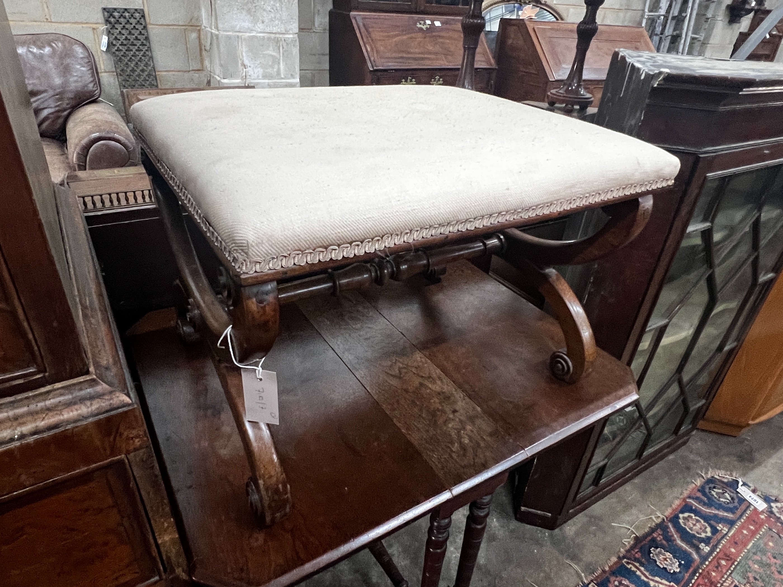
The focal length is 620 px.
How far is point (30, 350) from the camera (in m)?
0.41
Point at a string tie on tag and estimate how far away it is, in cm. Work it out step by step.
Pixel: (234, 357)
Opposite edges: (221, 334), (262, 380)
Size in pixels = sqrt((262 - 221)^2 + (380 - 334)^2) = 62 px
Actual size ≈ 5.6 cm
Distance = focal length * actual size / size in pixels = 620 * 5.6 / 62 = 56.0 cm
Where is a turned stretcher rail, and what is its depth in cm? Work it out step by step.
Pixel: (388, 270)
Opposite edges: (277, 295), (504, 243)
Size in pixels = sqrt((504 - 277)^2 + (295 - 243)^2) = 233 px
Actual size ≈ 26.1 cm
Distance = focal length * actual size / size in pixels = 620 * 26.1 / 233 = 69.5 cm
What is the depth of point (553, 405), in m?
0.73
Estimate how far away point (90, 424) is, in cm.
42.8
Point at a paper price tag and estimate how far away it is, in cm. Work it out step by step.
Pixel: (261, 396)
Opposite edges: (254, 369), (267, 423)
Size in pixels = sqrt((267 - 254)^2 + (423 - 369)^2) = 56 px
Actual size ≈ 5.1 cm
Distance = focal length * actual size / size in pixels = 620 * 5.1 / 56 = 56.5 cm
